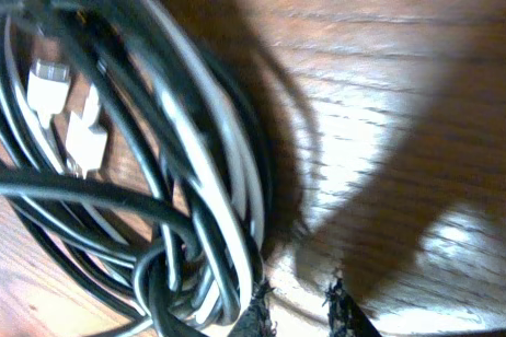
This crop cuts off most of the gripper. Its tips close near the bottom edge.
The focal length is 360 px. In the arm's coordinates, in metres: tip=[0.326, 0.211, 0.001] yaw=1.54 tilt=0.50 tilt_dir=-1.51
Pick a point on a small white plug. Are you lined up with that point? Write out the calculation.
Small white plug: at (49, 78)
Going straight down, the gripper lands at: (310, 296)
Error right in the image ≈ -0.090 m
Error up in the image ≈ 0.055 m
Image right, in the arm's axes = (cos(yaw), sin(yaw)) = (cos(1.54), sin(1.54)) = (0.031, 1.000)
Image up, in the arm's axes = (-sin(yaw), cos(yaw)) = (-1.000, 0.031)
Move = error right · image right + error up · image up = -0.090 · (0.031, 1.000) + 0.055 · (-1.000, 0.031) = (-0.058, -0.088) m
New position = tip + move = (0.326, 0.211) + (-0.058, -0.088) = (0.268, 0.123) m
Distance to move = √((-0.058)² + (-0.088)²) = 0.105 m
Lined up (within 0.02 m)? 0.105 ≥ 0.02, so no
